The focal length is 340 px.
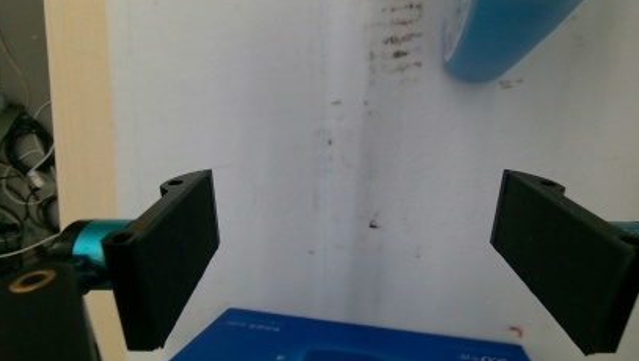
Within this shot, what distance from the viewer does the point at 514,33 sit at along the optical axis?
5.69 inches

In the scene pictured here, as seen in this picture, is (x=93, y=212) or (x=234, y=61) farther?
(x=93, y=212)

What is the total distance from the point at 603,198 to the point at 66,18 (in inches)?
19.51

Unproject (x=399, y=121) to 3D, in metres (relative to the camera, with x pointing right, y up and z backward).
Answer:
(0.062, 0.046, -0.263)

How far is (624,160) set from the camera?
23.2 centimetres

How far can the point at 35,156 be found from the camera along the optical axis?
3.602ft

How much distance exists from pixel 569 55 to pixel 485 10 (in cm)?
14.6

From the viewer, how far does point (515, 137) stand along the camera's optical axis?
24.6 centimetres

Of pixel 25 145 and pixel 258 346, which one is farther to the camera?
pixel 25 145

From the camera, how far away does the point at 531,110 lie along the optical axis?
24.2 cm

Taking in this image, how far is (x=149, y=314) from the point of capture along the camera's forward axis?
71 millimetres

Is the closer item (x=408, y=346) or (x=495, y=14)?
(x=495, y=14)

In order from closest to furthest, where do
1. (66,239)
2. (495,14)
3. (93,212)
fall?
(66,239) → (495,14) → (93,212)

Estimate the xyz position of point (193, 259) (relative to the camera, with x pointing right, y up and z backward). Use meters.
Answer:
(-0.034, -0.021, -0.091)

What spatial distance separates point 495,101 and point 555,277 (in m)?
0.201

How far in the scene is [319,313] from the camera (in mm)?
289

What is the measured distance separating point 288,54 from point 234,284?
205 mm

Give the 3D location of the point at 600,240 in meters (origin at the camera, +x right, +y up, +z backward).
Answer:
(0.056, -0.012, -0.066)

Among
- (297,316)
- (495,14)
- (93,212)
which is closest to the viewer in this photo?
(495,14)

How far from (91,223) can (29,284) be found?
2.0cm

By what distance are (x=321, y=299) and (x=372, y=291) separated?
0.045 m

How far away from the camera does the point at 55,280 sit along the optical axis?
0.202 ft

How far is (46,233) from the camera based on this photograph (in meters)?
1.115
